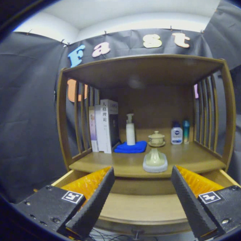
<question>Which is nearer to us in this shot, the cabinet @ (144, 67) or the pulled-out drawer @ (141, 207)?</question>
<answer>pulled-out drawer</answer>
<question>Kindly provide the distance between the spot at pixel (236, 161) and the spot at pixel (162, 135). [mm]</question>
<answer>718</answer>
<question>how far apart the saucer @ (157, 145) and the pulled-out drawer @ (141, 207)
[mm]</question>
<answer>360</answer>
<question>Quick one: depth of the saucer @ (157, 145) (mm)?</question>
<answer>539</answer>
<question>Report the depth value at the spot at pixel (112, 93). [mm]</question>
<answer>674</answer>
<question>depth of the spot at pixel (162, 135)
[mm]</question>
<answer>564</answer>
